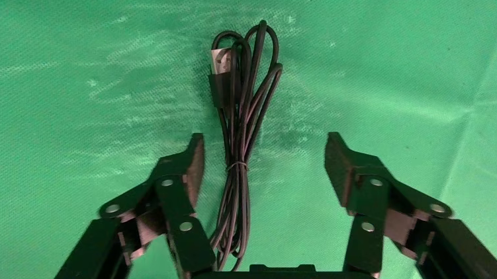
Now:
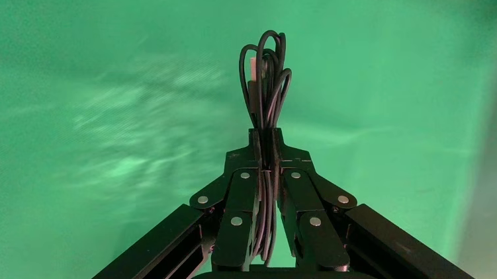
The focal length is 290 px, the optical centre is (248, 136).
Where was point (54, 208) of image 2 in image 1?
[63, 201]
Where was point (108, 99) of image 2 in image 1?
[130, 48]
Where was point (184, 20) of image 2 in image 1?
out of view
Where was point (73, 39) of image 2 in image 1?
out of view
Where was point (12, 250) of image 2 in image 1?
[14, 253]
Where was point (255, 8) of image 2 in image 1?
out of view
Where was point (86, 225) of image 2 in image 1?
hidden
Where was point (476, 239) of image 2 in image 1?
out of view
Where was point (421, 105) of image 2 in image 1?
out of view
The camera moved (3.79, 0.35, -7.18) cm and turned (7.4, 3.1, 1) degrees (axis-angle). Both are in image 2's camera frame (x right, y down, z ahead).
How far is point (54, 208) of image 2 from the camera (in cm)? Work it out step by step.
In image 1: (63, 201)
Lens distortion: small
With the camera's turn undone = (63, 201) rotated by (-7.4, -3.1, -1) degrees = (34, 249)
Disparity in y = 249 - 208 = 41 px
Pixels from centre = 249 - 136 = 113 px
Depth = (focal length · move down - pixels from centre · move ahead) / disparity = (290 · 0.35 - 113 · (-7.18)) / 41 = (101.5 - (-811.34)) / 41 = 912.84 / 41 = 22.3 cm
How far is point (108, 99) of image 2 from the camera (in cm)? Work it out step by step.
In image 1: (130, 48)
Lens distortion: small
With the camera's turn undone = (130, 48) rotated by (-7.4, -3.1, -1) degrees = (114, 88)
Disparity in y = 88 - 99 = -11 px
Pixels from centre = 88 - 136 = -48 px
Depth = (focal length · move down - pixels from centre · move ahead) / disparity = (290 · 0.35 - (-48) · (-7.18)) / (-11) = (101.5 - 344.64) / (-11) = -243.14 / (-11) = 22.1 cm
